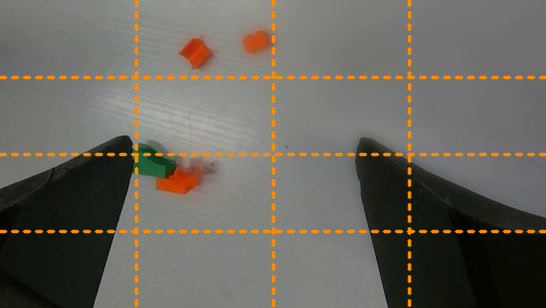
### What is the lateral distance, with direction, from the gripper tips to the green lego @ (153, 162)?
It's 7.1 centimeters to the left.

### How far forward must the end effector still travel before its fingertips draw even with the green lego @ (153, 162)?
Approximately 6.5 centimeters.

